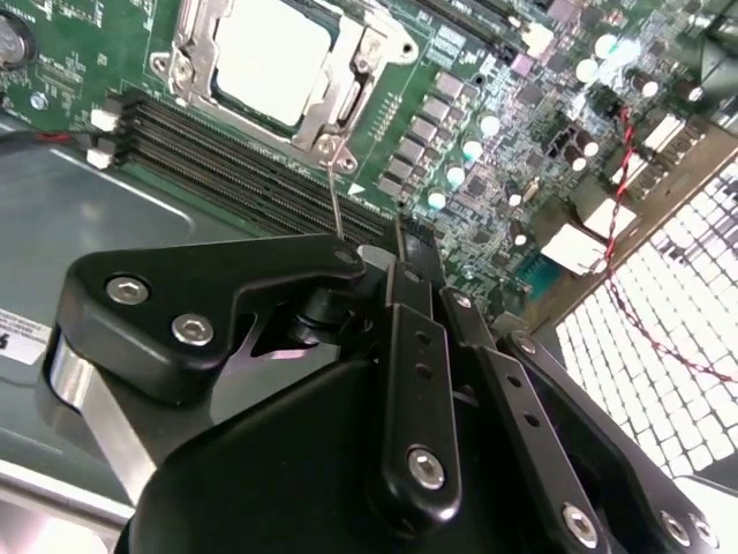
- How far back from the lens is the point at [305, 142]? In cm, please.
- 20.5 cm
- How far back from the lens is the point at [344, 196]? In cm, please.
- 22.6 cm
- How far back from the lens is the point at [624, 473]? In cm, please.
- 8.9 cm
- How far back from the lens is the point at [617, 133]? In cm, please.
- 19.0 cm
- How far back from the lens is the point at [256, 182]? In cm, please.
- 22.7 cm
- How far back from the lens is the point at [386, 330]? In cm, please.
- 9.5 cm
